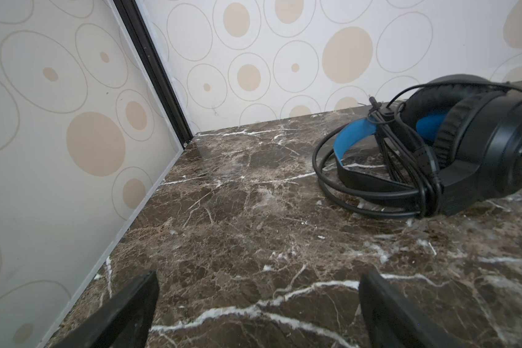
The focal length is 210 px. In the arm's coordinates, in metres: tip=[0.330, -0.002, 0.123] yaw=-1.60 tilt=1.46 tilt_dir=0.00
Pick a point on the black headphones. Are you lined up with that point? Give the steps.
Black headphones: pixel (466, 134)
Where the gripper would land if lowered vertically: below the picture
Offset right in the picture ≈ 0.194 m
Offset up in the picture ≈ 0.121 m
Picture right, in the arm's axes = (cos(yaw), sin(yaw)) = (cos(-1.60), sin(-1.60)) = (-0.029, -1.000)
Picture up, in the arm's axes = (-sin(yaw), cos(yaw)) = (1.000, -0.029)
Move = offset right × picture right + offset up × picture up = 0.194 × (-0.029, -1.000) + 0.121 × (1.000, -0.029) = (0.115, -0.198) m
Target = tip + move = (0.330, -0.002) + (0.115, -0.198) = (0.445, -0.200) m
Distance to move = √(0.115² + (-0.198)²) = 0.229 m
Lined up (within 0.02 m)? 0.229 ≥ 0.02, so no
